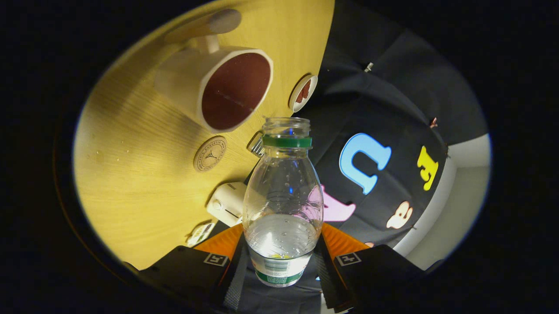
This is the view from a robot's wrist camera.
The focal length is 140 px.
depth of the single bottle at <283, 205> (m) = 0.086
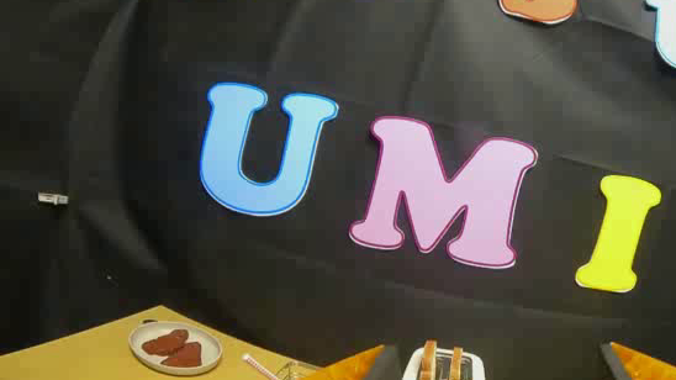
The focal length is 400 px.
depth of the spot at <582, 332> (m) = 0.704
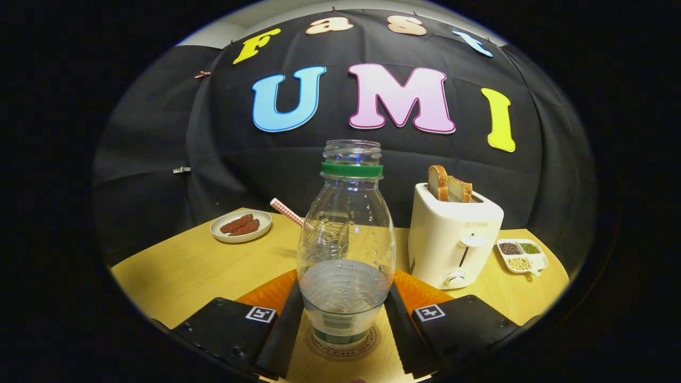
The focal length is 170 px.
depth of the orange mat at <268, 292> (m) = 0.092
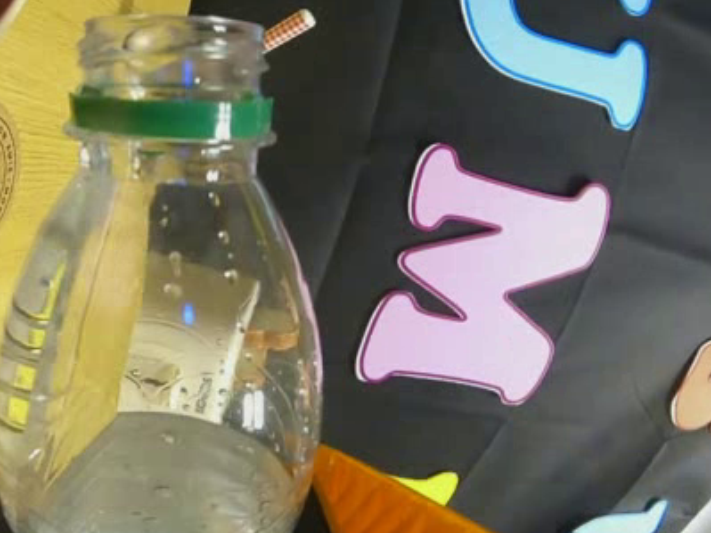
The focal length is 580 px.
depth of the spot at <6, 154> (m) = 0.269
